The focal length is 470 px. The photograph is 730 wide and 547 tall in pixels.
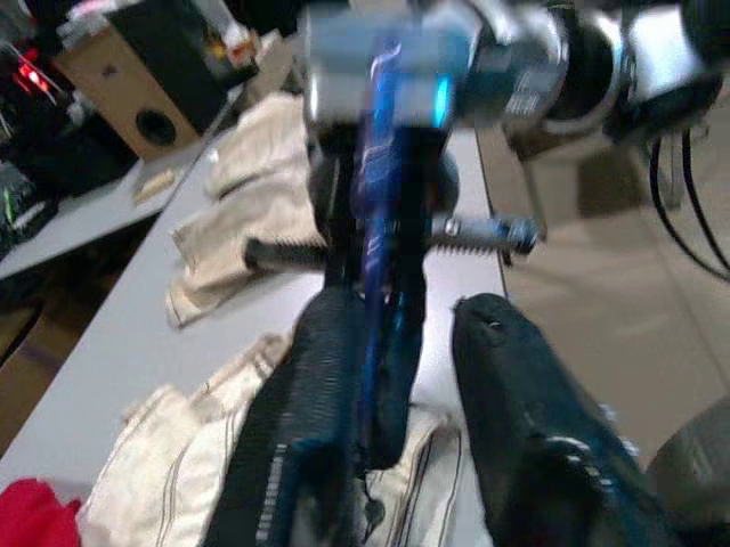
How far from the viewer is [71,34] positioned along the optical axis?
109.7cm

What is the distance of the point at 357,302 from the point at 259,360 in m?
0.451

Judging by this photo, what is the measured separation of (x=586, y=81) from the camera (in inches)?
10.51

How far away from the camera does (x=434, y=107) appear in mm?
128

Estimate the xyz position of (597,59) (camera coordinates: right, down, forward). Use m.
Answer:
(0.131, -0.125, 0.262)

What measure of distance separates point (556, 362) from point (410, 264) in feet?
0.243

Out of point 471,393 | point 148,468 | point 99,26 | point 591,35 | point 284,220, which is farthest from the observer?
point 99,26

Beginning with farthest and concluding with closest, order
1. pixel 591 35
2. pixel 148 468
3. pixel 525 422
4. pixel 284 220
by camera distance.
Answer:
1. pixel 284 220
2. pixel 148 468
3. pixel 591 35
4. pixel 525 422

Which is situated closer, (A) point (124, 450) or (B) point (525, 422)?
(B) point (525, 422)

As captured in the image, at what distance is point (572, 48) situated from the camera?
0.831 feet

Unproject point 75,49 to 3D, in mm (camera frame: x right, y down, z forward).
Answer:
(-683, -531, 1067)

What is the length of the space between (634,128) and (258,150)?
24.45 inches

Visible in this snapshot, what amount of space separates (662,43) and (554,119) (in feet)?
0.238

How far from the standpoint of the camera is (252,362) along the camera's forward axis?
52.2 centimetres

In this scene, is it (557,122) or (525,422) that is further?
(557,122)

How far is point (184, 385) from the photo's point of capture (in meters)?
0.564

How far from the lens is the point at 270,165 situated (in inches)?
29.30

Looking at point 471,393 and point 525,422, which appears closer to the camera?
point 525,422

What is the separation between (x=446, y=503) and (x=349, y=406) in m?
0.321

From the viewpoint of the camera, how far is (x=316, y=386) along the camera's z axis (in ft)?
0.213

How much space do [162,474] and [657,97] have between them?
48.1cm

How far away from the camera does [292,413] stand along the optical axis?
0.201 feet

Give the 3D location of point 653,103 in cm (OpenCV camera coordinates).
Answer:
(17.3, -10.6, 27.8)
